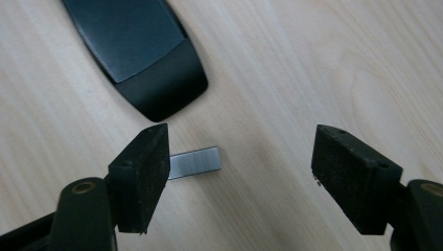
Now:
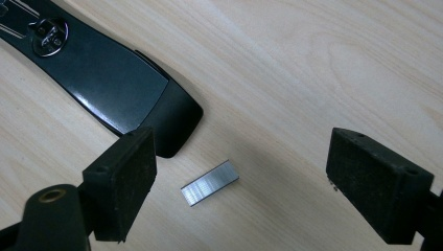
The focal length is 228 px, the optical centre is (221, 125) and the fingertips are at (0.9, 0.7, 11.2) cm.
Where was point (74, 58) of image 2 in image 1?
out of view
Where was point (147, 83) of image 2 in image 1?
[161, 31]
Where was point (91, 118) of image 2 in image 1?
[80, 47]
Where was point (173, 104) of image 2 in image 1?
[181, 65]
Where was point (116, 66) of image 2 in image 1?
[131, 0]
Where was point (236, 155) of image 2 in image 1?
[225, 144]
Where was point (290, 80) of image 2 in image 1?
[308, 88]
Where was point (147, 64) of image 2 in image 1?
[167, 12]
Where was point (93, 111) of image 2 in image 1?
[86, 40]
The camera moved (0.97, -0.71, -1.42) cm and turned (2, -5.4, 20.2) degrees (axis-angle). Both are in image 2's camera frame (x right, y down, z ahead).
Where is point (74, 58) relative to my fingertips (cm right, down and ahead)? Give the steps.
In image 1: out of view, so can't triangulate
Estimated depth ≈ 14.2 cm
Right of the camera = (x − centre x) × depth / focal length = (74 − 221) × 14.2 / 228 = -9.2 cm
Down from the camera = (y − centre y) × depth / focal length = (58 − 125) × 14.2 / 228 = -4.2 cm
From the fingertips = (right, down, depth) − fingertips = (-9.2, -4.2, 14.2) − (0.9, 0.7, 11.2) = (-10.1, -4.9, 3.0) cm
If I closed now, would that point be between the fingertips? no
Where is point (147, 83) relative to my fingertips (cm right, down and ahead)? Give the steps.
In image 1: (161, 31)
Lens distortion: small
Without the rotation = (161, 31) rotated by (-2, 5.4, -20.2) degrees = (158, 64)
Disparity in y = 64 − 83 = -19 px
Pixels from centre = 64 − 125 = -61 px
Depth = (focal length × move down − pixels from centre × move ahead) / disparity = (228 × (-0.71) − (-61) × (-1.42)) / (-19) = (-161.88 − 86.62) / (-19) = -248.5 / (-19) = 13.1 cm
Right of the camera = (x − centre x) × depth / focal length = (147 − 221) × 13.1 / 228 = -4.3 cm
Down from the camera = (y − centre y) × depth / focal length = (83 − 125) × 13.1 / 228 = -2.4 cm
From the fingertips = (right, down, depth) − fingertips = (-4.3, -2.4, 13.1) − (0.9, 0.7, 11.2) = (-5.2, -3.1, 1.9) cm
If I closed now, would that point be between the fingertips? no
